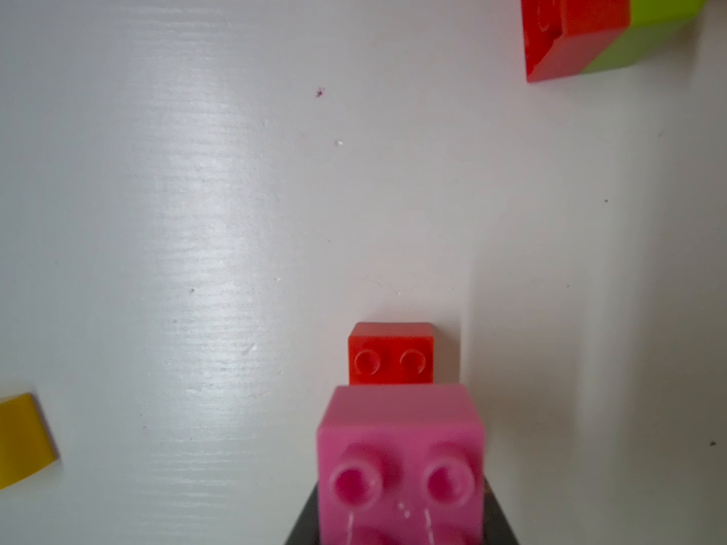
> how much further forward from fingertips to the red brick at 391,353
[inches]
Still 1.5 inches.
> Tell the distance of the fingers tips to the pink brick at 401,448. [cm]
The fingertips are 3.9 centimeters from the pink brick at 401,448.
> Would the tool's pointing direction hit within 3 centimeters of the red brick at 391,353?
Yes
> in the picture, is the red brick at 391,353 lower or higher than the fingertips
In the picture, the red brick at 391,353 appears higher than the fingertips.
